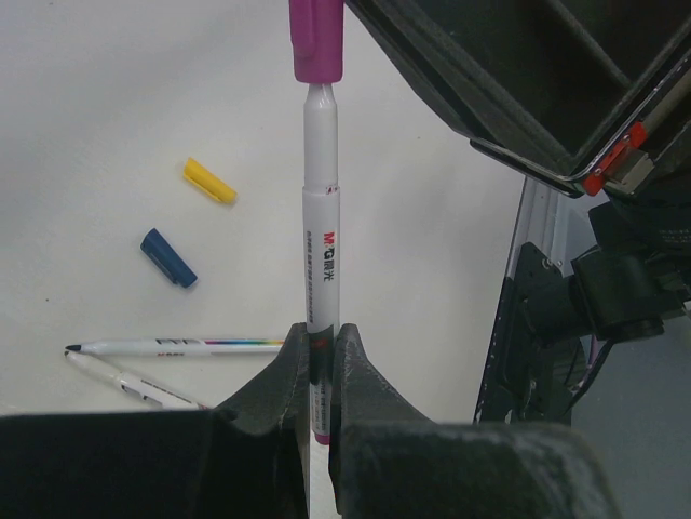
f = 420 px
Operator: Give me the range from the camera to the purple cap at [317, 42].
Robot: 8.9cm
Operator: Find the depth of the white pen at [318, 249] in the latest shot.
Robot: 11.2cm
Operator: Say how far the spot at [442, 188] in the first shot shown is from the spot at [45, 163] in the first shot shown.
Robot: 36.6cm
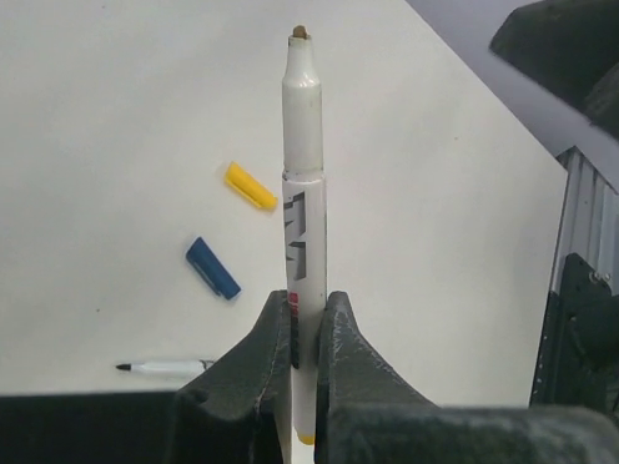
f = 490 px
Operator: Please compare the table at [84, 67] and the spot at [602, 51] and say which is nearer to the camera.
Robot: the spot at [602, 51]
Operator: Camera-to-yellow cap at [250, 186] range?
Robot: 33.4cm
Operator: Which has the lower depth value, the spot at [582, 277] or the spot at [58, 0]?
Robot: the spot at [58, 0]
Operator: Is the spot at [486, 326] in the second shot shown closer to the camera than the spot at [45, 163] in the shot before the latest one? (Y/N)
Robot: N
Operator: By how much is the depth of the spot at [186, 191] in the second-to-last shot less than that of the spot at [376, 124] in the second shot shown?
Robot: 15.3cm
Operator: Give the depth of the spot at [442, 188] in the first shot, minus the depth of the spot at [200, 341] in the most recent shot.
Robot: 19.1cm
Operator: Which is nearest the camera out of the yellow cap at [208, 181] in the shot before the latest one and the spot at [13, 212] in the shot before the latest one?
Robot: the spot at [13, 212] in the shot before the latest one
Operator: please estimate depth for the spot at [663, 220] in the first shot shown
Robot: 16.7cm
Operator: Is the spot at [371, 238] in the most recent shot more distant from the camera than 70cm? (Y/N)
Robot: N
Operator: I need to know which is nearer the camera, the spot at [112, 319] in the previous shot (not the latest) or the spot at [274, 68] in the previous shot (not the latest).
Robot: the spot at [112, 319] in the previous shot (not the latest)
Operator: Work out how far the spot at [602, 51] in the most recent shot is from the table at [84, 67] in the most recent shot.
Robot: 29.7cm
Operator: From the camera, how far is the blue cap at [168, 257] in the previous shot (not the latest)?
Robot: 26.2cm
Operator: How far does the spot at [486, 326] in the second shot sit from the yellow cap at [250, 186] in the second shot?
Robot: 24.1cm
